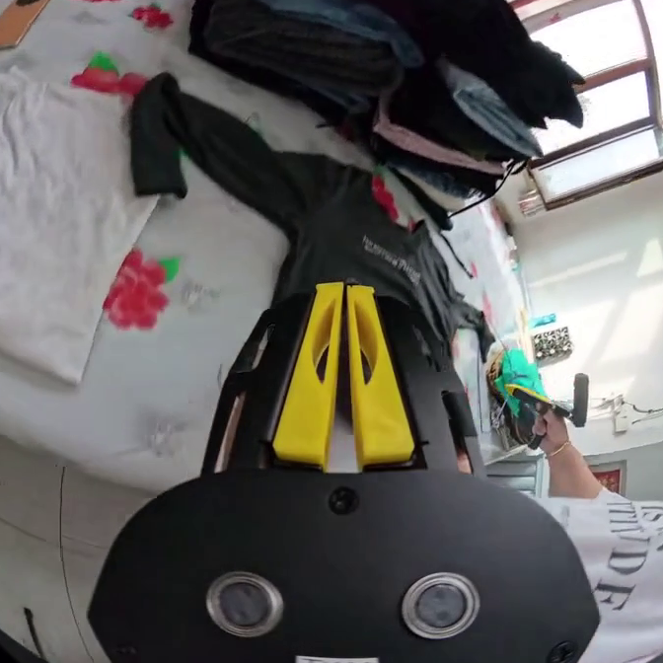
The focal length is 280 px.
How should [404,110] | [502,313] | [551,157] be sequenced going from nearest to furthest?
[404,110], [502,313], [551,157]

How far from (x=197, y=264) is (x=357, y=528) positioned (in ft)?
1.082

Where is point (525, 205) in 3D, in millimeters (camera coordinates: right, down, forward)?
(1831, -1122, 2025)

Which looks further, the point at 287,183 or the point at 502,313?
the point at 502,313

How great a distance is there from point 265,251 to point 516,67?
0.591m

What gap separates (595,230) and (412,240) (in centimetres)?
253.5

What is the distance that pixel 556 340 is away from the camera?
1884mm

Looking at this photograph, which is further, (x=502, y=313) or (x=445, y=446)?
(x=502, y=313)

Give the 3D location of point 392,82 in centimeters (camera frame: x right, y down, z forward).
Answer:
(11.2, -47.3, 38.4)

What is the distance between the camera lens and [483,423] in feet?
2.802

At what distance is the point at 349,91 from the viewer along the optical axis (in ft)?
1.344

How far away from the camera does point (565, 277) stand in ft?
6.406

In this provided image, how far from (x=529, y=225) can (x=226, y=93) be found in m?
2.982

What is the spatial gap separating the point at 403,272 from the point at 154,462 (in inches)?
23.15

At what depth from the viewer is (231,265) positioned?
1.118ft

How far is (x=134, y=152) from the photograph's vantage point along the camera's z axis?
218mm

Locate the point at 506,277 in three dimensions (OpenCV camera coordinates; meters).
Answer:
(1.226, -0.341, 1.678)

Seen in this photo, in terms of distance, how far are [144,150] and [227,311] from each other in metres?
0.214

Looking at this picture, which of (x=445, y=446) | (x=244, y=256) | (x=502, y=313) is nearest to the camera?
(x=445, y=446)

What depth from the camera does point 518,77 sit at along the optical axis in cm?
30.8

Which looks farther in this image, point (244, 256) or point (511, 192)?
point (511, 192)

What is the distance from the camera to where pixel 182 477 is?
10.06 inches

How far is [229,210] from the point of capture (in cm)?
34.4
